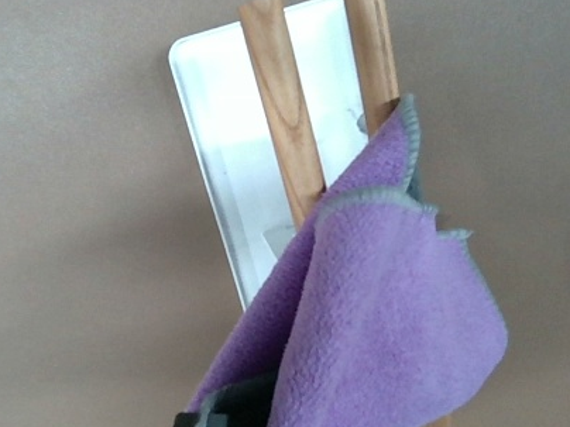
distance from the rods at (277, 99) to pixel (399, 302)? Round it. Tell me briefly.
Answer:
About 9 centimeters, straight-line.
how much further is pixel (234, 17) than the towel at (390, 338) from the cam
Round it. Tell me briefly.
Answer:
It's 10 centimeters deeper.
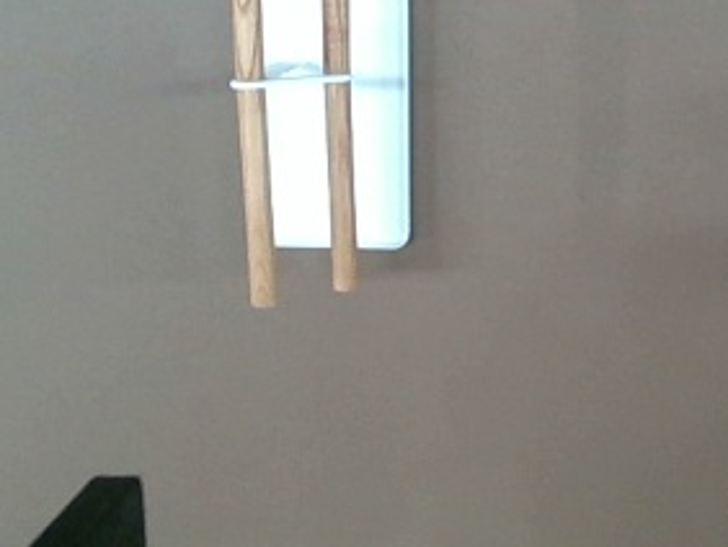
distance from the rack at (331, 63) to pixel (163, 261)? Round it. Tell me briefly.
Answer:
About 22 centimeters, straight-line.
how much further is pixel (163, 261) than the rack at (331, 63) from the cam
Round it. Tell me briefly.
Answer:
It's 15 centimeters deeper.
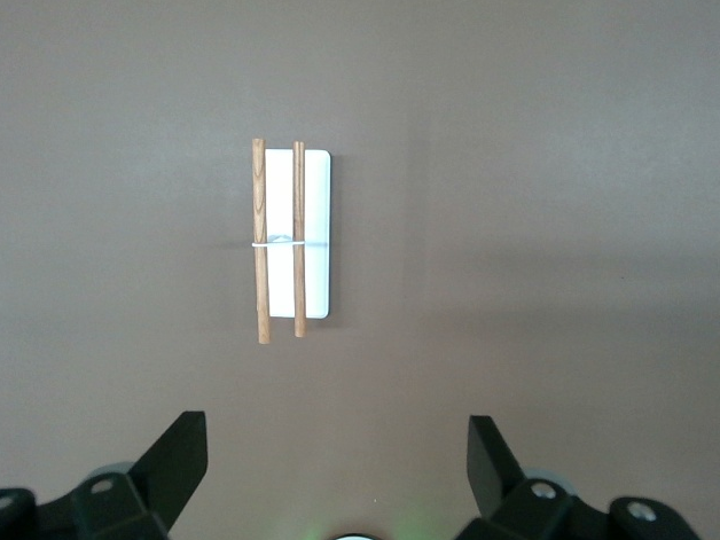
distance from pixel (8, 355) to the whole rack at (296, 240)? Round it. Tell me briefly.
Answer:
About 52 centimeters, straight-line.
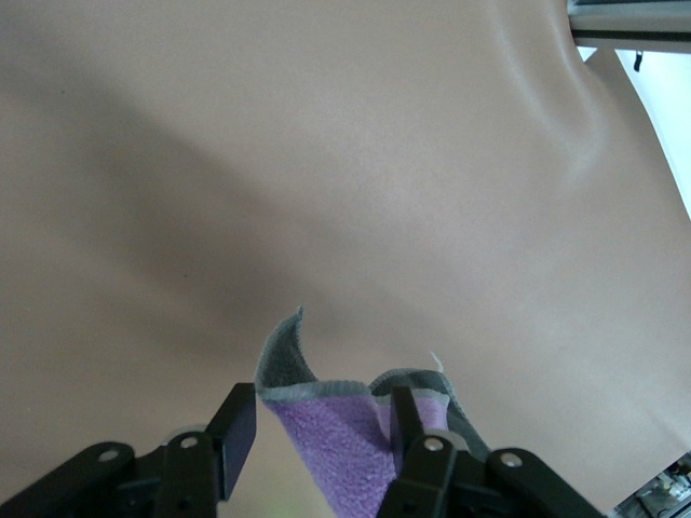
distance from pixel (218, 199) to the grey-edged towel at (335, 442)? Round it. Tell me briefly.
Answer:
About 29 centimeters, straight-line.
